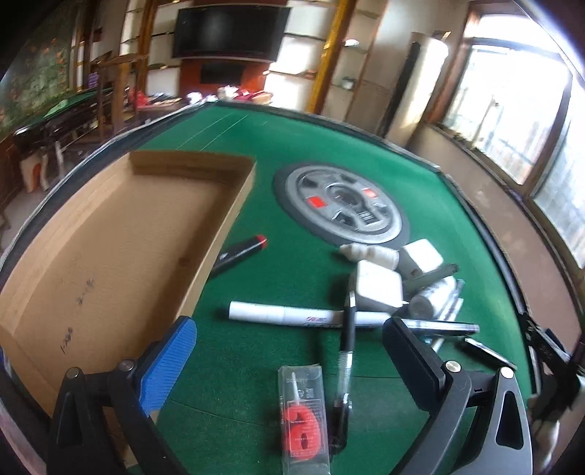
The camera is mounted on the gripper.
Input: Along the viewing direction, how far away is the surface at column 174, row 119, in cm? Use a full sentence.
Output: The depth of the surface at column 174, row 119 is 43.7 centimeters.
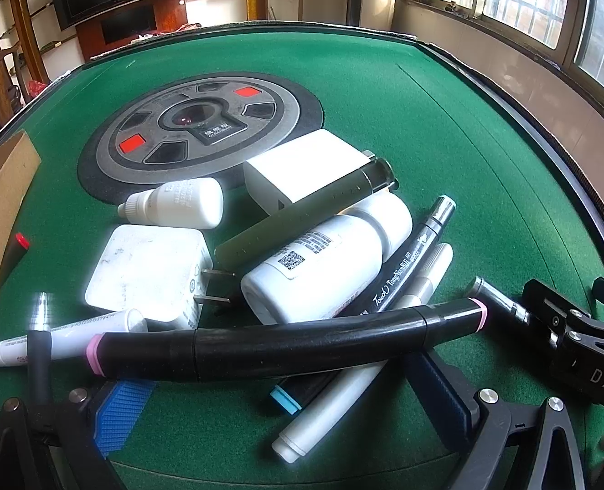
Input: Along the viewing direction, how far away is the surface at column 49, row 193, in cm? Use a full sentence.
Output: The depth of the surface at column 49, row 193 is 16.6 centimeters.
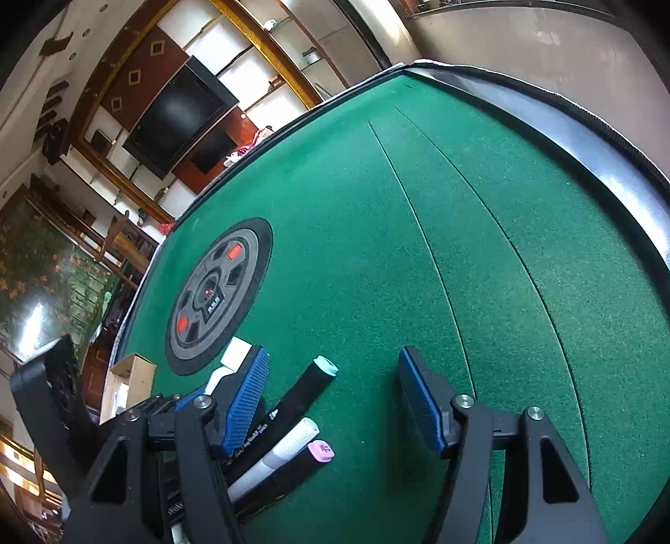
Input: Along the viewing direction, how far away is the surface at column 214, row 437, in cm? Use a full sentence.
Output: The depth of the surface at column 214, row 437 is 6.2 centimeters.
